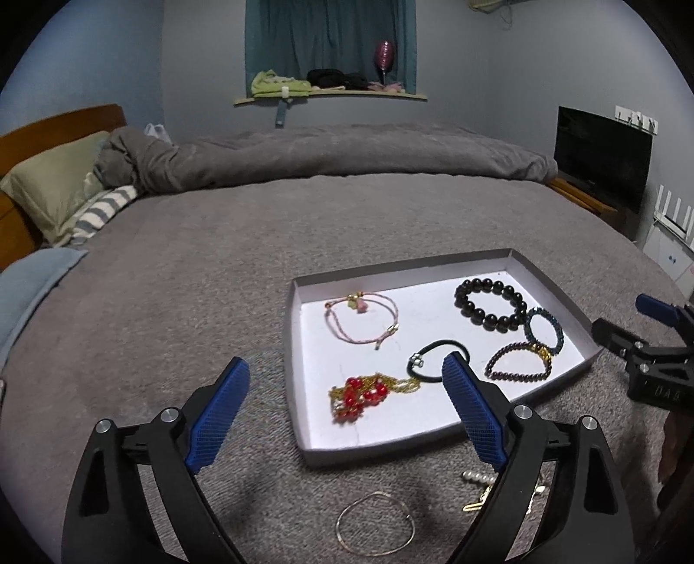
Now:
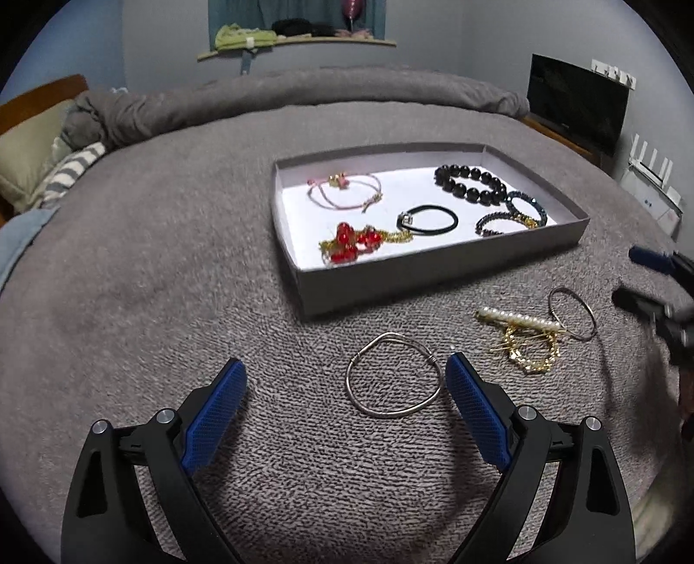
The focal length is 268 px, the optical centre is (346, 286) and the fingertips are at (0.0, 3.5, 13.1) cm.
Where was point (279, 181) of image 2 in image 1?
[298, 301]
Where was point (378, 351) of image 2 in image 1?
[366, 504]
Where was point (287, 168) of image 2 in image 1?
[307, 285]
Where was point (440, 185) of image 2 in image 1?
[459, 307]
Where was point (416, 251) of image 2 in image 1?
[411, 435]
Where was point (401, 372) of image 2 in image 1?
[382, 525]
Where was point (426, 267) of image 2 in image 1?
[420, 441]
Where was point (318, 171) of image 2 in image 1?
[338, 287]
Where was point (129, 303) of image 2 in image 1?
[153, 404]
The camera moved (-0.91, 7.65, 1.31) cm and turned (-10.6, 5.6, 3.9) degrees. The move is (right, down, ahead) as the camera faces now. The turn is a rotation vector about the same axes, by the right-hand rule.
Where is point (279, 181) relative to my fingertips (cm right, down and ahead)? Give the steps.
Match in image 1: (298, 301)
Lens distortion: too large to triangulate
Depth ≈ 25.8 cm
Right of the camera ≈ -7.0 cm
Down from the camera ≈ -11.0 cm
From the fingertips = (right, down, depth) − fingertips = (-7.0, -11.0, 25.8) − (0.0, 3.5, 13.1) = (-7.0, -14.5, 12.7) cm
Would the fingertips close on that exact spot? no
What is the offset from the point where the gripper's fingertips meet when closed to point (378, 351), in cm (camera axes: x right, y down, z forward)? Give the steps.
Match in image 1: (366, 504)
Lens distortion: too large to triangulate
Depth ≈ 13.6 cm
Right of the camera = (x − centre x) × depth / focal length = (378 − 346) × 13.6 / 268 = 1.6 cm
Down from the camera = (y − centre y) × depth / focal length = (351 − 286) × 13.6 / 268 = 3.3 cm
From the fingertips = (right, down, depth) − fingertips = (1.6, 3.3, 13.6) − (0.0, 3.5, 13.1) = (1.6, -0.2, 0.5) cm
Would the fingertips close on that exact spot? maybe
